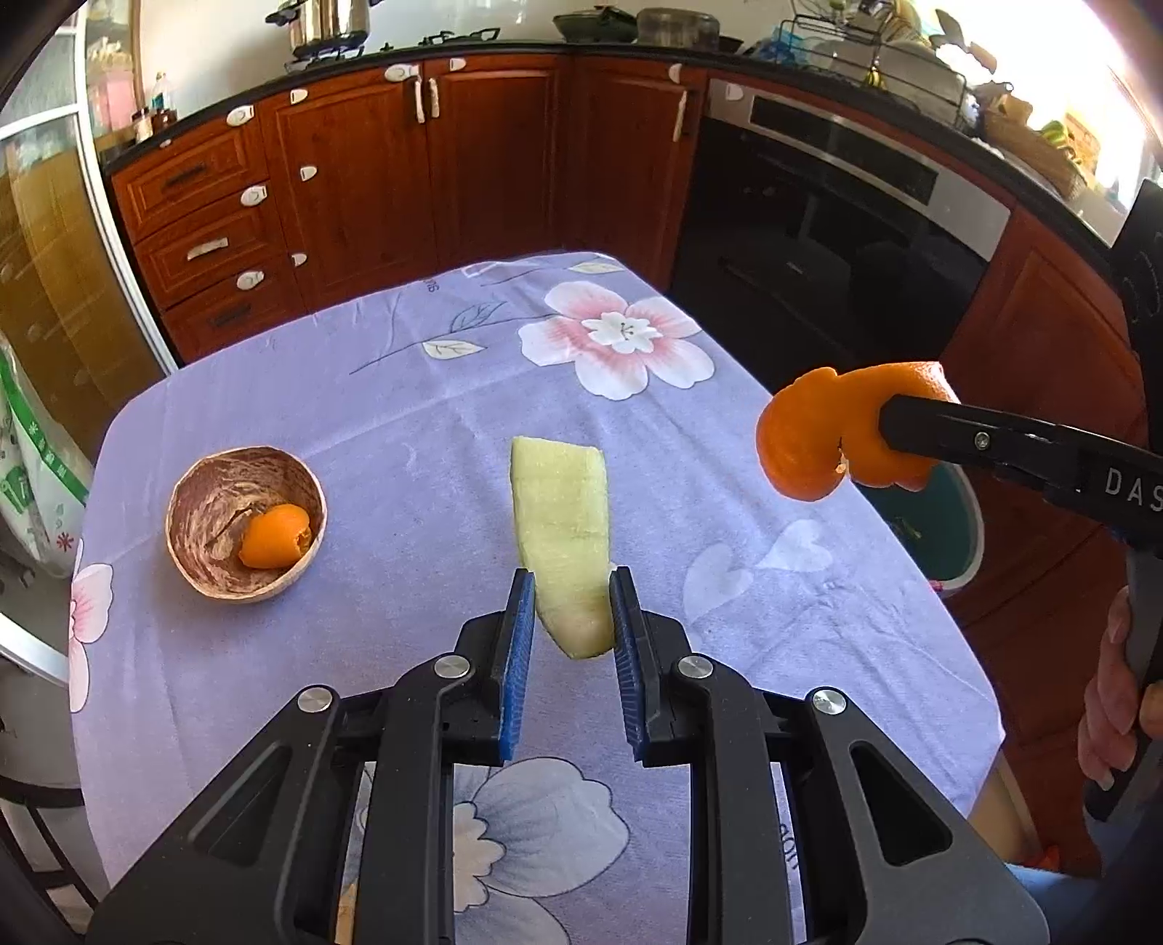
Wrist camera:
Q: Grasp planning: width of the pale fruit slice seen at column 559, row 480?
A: around 2.8 centimeters
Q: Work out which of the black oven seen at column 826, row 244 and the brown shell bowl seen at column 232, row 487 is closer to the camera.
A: the brown shell bowl
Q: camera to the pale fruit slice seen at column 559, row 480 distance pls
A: around 15.2 centimeters
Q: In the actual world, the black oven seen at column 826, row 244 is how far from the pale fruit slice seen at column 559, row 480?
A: around 70.4 centimeters
